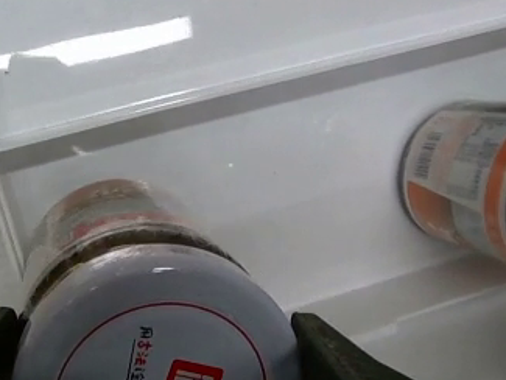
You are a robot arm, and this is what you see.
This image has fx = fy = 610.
* **fingertip distance (the cap at pixel x=156, y=379):** 1.1 inches
